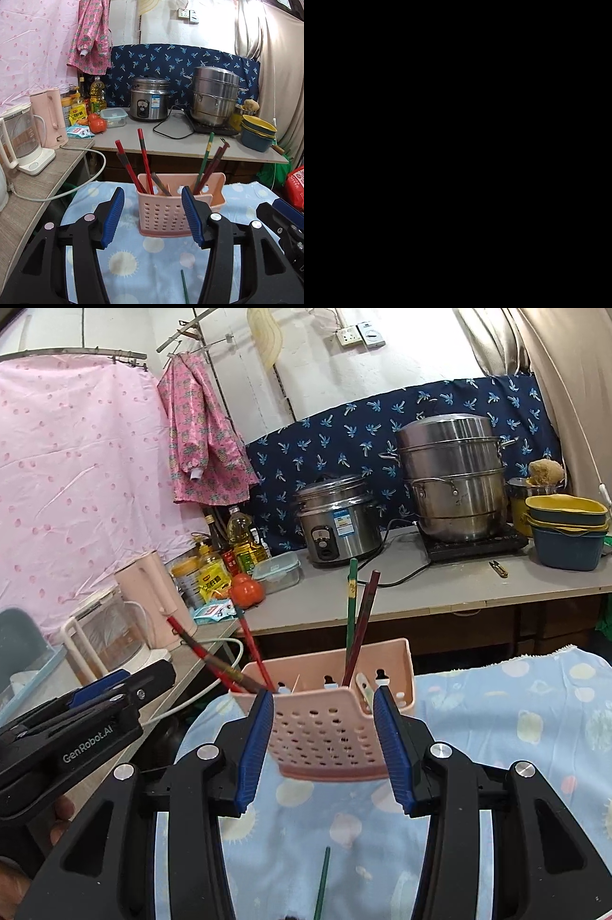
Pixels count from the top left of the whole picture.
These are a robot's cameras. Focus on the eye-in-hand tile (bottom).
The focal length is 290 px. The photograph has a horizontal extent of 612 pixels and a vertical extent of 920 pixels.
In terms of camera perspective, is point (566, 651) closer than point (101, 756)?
No

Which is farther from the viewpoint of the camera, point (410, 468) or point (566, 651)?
point (410, 468)

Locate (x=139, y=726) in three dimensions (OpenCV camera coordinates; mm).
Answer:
(-73, 48, 105)

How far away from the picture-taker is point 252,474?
1067 millimetres

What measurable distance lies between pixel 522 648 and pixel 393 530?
681 millimetres

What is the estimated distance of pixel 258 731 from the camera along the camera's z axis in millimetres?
92

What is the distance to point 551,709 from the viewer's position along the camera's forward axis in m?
0.232

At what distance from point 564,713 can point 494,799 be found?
0.299 metres

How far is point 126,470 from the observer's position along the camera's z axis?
81.5 cm

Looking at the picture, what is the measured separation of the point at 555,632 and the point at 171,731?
3.314 feet

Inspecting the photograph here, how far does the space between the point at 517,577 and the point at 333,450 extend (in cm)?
77.9

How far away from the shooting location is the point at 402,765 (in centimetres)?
7.0

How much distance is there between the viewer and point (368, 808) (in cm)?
25.8

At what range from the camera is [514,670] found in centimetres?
34.9

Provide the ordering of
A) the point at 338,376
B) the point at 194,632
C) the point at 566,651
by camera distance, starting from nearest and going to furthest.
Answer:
the point at 566,651, the point at 194,632, the point at 338,376

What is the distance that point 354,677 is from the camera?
0.984 feet

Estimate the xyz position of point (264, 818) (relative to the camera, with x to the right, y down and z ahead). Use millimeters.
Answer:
(-54, 242, 283)
